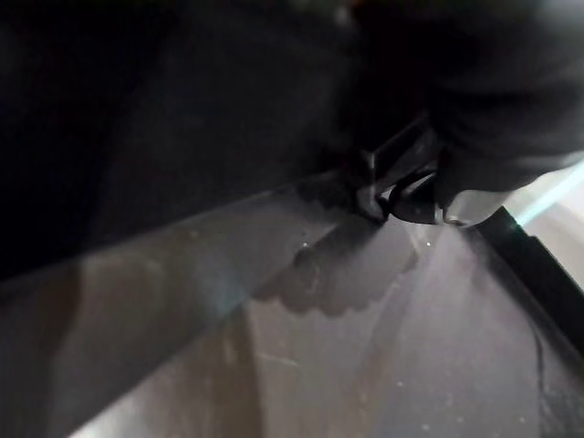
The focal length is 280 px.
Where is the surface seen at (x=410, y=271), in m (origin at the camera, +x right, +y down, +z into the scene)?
(0.040, 0.016, 0.100)

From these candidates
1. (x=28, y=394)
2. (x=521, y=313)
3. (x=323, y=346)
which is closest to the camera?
(x=28, y=394)

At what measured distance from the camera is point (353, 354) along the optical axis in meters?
0.071

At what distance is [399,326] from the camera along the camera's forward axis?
8.4 cm

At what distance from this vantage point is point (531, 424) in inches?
3.56

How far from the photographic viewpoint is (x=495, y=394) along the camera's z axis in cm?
8.9

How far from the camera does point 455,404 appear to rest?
0.079 m

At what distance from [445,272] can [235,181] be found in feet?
0.297

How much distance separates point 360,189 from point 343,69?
0.037 metres

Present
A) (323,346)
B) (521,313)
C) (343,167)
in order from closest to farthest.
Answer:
(323,346)
(343,167)
(521,313)

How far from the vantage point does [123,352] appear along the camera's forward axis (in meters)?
0.050

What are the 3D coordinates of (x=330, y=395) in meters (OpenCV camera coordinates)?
(0.007, 0.038, 0.063)

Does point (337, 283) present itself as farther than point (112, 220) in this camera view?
Yes

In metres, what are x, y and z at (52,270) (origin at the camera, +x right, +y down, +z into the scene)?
(-0.046, 0.008, 0.052)

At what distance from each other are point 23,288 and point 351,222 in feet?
0.276

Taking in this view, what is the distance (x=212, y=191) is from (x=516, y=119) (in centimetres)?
6.3

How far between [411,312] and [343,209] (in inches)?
1.61

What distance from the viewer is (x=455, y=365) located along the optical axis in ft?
0.286

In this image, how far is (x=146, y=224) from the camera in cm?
6.5

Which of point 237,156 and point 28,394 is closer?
point 28,394

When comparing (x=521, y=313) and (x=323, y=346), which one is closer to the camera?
(x=323, y=346)

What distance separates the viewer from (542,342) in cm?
12.2

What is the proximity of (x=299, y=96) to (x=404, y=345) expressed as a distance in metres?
0.074
